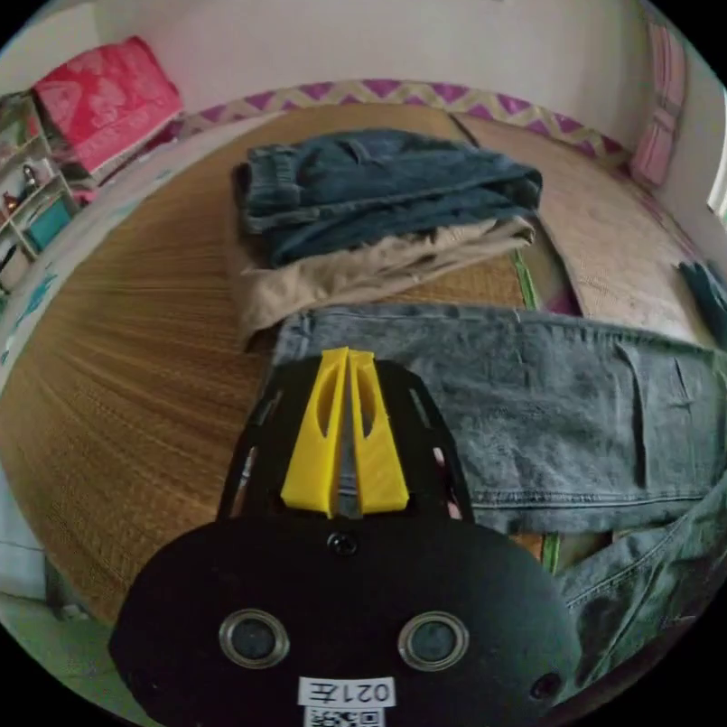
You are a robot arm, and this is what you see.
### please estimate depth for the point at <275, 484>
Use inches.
2.6

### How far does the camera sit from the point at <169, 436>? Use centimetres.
19.0

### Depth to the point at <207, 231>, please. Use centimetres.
35.2

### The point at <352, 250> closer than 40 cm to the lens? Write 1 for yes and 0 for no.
1

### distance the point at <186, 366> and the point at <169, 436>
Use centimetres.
7.5

